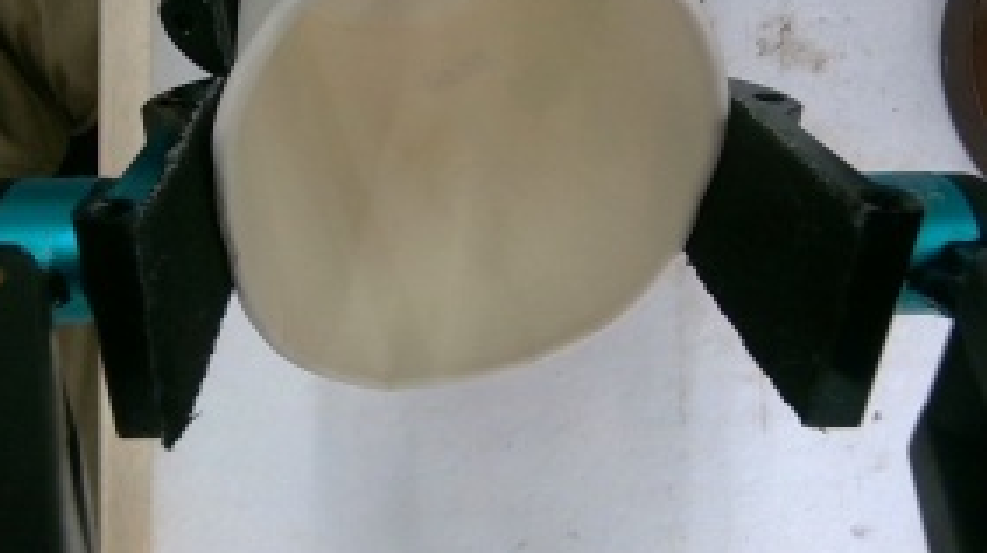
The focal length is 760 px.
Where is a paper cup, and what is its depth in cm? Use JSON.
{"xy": [470, 117], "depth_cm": 12.6}
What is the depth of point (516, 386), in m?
0.203
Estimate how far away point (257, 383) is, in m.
0.199
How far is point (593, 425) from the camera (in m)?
0.204
